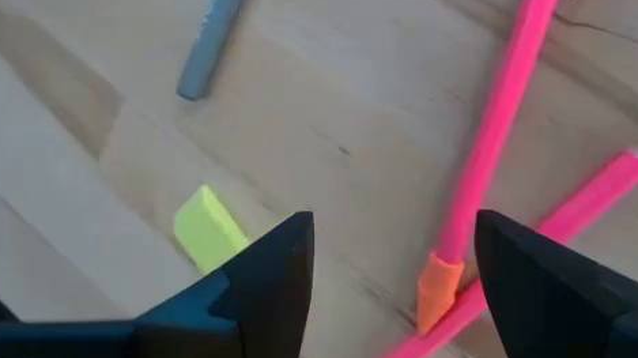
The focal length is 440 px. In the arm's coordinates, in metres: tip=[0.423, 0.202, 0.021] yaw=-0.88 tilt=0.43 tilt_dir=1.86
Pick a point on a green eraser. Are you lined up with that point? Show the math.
Green eraser: pixel (211, 238)
Going straight down, the gripper lands at: (423, 203)
Error right in the picture ≈ -0.074 m
Error up in the picture ≈ -0.021 m
Picture right, in the arm's axes = (cos(yaw), sin(yaw)) = (cos(-0.88), sin(-0.88)) = (0.637, -0.771)
Picture up, in the arm's axes = (-sin(yaw), cos(yaw)) = (0.771, 0.637)
Move = error right * picture right + error up * picture up = -0.074 * (0.637, -0.771) + (-0.021) * (0.771, 0.637) = (-0.063, 0.044) m
Goal = tip + move = (0.423, 0.202) + (-0.063, 0.044) = (0.360, 0.246) m
Distance to move = sqrt((-0.063)^2 + 0.044^2) = 0.077 m
Lined up (within 0.02 m)? 0.077 >= 0.02, so no
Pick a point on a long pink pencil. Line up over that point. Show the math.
Long pink pencil: pixel (441, 274)
Going straight down, the gripper lands at: (423, 203)
Error right in the picture ≈ 0.007 m
Error up in the picture ≈ -0.020 m
Picture right, in the arm's axes = (cos(yaw), sin(yaw)) = (cos(-0.88), sin(-0.88)) = (0.637, -0.771)
Picture up, in the arm's axes = (-sin(yaw), cos(yaw)) = (0.771, 0.637)
Move = error right * picture right + error up * picture up = 0.007 * (0.637, -0.771) + (-0.020) * (0.771, 0.637) = (-0.011, -0.018) m
Goal = tip + move = (0.423, 0.202) + (-0.011, -0.018) = (0.412, 0.184) m
Distance to move = sqrt((-0.011)^2 + (-0.018)^2) = 0.021 m
Lined up before moving (within 0.02 m)? 0.021 >= 0.02, so no
